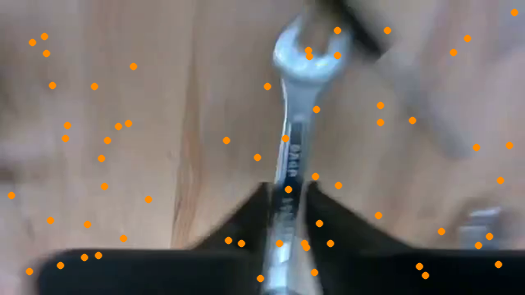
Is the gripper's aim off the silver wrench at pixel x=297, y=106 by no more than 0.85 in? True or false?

False.

